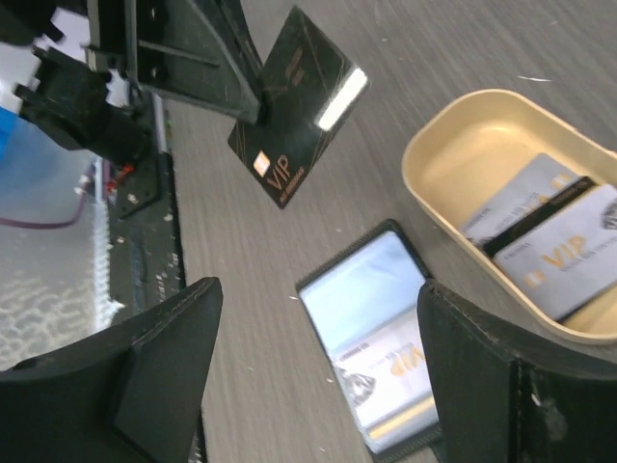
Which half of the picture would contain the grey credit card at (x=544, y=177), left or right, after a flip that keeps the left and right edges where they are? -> right
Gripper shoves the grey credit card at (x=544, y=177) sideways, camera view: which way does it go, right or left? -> right
